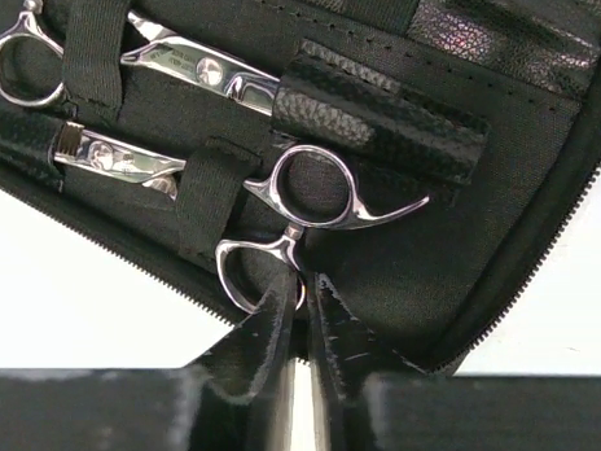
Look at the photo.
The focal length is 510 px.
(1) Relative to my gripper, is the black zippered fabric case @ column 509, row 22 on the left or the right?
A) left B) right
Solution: B
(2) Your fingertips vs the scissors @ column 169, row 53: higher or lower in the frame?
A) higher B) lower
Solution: B
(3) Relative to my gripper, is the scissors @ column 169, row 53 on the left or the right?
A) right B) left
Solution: B
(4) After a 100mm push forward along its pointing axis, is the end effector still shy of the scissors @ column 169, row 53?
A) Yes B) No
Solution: B
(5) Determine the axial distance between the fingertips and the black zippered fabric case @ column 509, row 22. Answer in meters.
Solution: 0.031m
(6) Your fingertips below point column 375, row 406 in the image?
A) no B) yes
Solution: A
